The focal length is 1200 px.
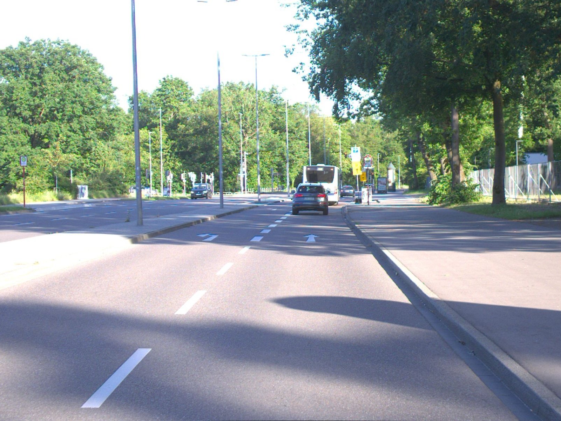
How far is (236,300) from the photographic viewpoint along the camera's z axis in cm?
1594

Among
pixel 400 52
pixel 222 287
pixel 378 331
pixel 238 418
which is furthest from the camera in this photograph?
pixel 400 52

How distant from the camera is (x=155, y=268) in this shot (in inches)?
848

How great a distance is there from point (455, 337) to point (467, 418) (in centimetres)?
422

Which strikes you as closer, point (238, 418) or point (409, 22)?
point (238, 418)

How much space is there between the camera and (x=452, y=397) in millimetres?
8732

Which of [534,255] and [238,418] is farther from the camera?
[534,255]

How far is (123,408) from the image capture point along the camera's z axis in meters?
8.37

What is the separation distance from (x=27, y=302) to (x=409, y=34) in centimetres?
2628

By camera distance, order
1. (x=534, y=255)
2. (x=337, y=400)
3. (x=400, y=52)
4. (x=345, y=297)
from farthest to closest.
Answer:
(x=400, y=52)
(x=534, y=255)
(x=345, y=297)
(x=337, y=400)

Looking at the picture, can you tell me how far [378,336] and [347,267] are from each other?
9798 millimetres

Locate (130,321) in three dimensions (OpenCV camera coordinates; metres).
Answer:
(-1.66, 1.23, 13.36)

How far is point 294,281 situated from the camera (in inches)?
734

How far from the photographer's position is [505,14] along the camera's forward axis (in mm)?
39437

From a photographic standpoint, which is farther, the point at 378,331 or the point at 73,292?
the point at 73,292

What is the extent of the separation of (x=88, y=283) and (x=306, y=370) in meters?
8.47

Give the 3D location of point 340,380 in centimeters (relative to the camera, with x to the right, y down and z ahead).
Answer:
(48, 135, 961)

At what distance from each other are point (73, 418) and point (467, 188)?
54.6 meters

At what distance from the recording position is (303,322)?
44.2 ft

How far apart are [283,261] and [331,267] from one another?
1.85 meters

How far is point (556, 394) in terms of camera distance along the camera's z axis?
8289mm

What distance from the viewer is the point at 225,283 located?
18.4 metres

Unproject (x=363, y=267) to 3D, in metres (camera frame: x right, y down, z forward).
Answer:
(1.53, 1.03, 22.04)
